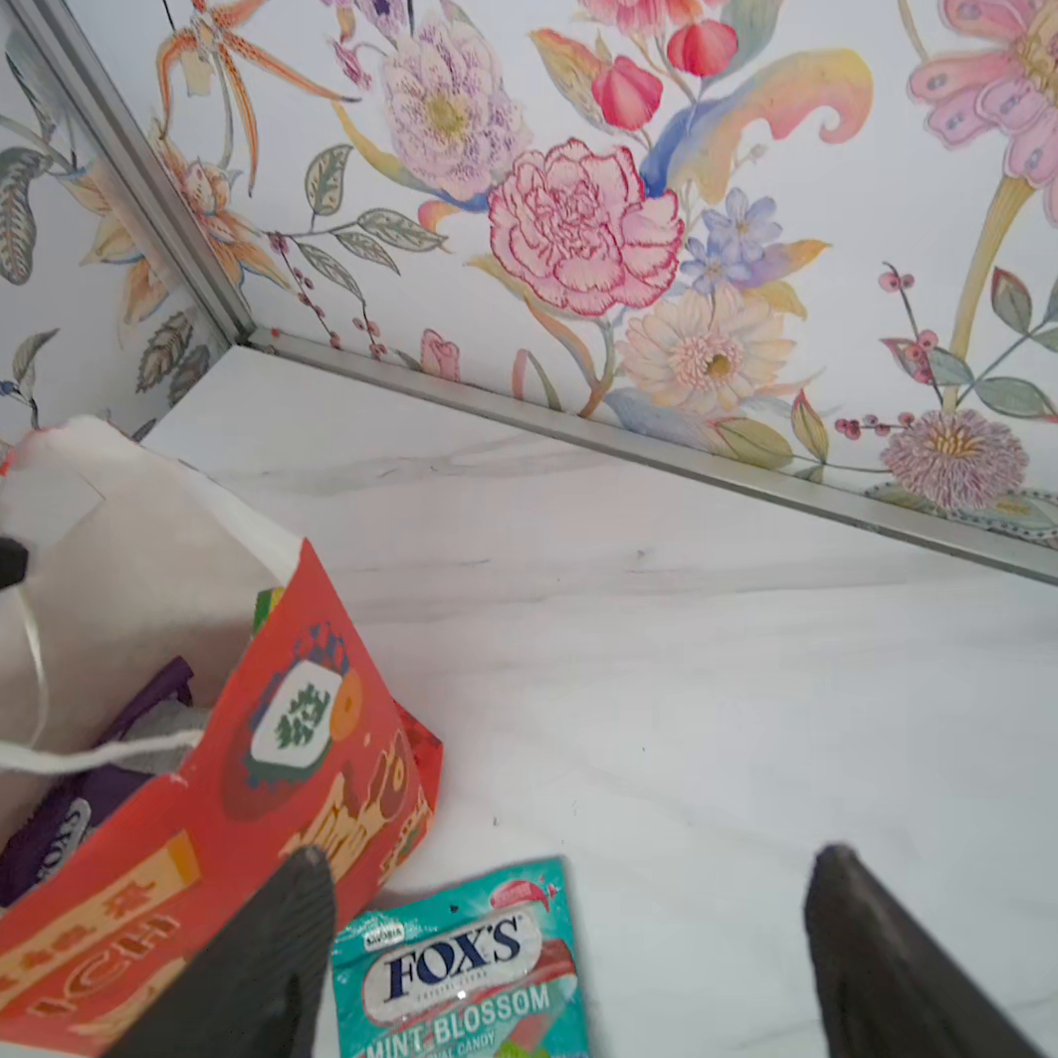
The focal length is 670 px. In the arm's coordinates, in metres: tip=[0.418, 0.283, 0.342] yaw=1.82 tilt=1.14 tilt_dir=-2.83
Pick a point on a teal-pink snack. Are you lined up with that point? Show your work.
Teal-pink snack: at (460, 991)
Where the gripper would land if it went straight down: (649, 1032)
Error right in the picture ≈ -0.098 m
Error up in the picture ≈ 0.016 m
Picture right, in the arm's axes = (cos(yaw), sin(yaw)) = (cos(1.82), sin(1.82)) = (-0.247, 0.969)
Picture up, in the arm's axes = (-sin(yaw), cos(yaw)) = (-0.969, -0.247)
Move = error right · picture right + error up · picture up = -0.098 · (-0.247, 0.969) + 0.016 · (-0.969, -0.247) = (0.009, -0.099) m
Goal = tip + move = (0.418, 0.283) + (0.009, -0.099) = (0.427, 0.184) m
Distance to move = √(0.009² + (-0.099)²) = 0.099 m
Lined up (within 0.02 m)? 0.099 ≥ 0.02, so no
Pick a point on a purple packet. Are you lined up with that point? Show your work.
Purple packet: at (130, 724)
Where the gripper would land if it went straight down: (649, 1032)
Error right in the picture ≈ -0.276 m
Error up in the picture ≈ 0.124 m
Picture right, in the arm's axes = (cos(yaw), sin(yaw)) = (cos(1.82), sin(1.82)) = (-0.247, 0.969)
Picture up, in the arm's axes = (-sin(yaw), cos(yaw)) = (-0.969, -0.247)
Move = error right · picture right + error up · picture up = -0.276 · (-0.247, 0.969) + 0.124 · (-0.969, -0.247) = (-0.052, -0.298) m
Goal = tip + move = (0.418, 0.283) + (-0.052, -0.298) = (0.366, -0.015) m
Distance to move = √((-0.052)² + (-0.298)²) = 0.303 m
Lined up (within 0.02 m)? 0.303 ≥ 0.02, so no
